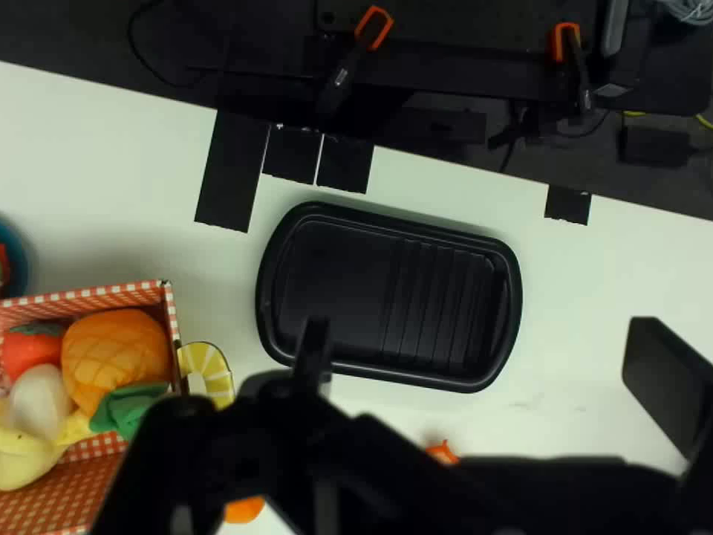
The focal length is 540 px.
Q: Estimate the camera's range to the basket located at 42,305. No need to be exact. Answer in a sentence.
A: By my estimate, the basket located at 42,305 is 40 cm from the camera.
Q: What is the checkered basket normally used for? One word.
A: Storage
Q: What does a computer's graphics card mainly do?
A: Renders images for display
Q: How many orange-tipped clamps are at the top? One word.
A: Two
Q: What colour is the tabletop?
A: White
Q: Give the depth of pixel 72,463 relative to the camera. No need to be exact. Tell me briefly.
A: The z-distance from the camera to pixel 72,463 is 49 cm.
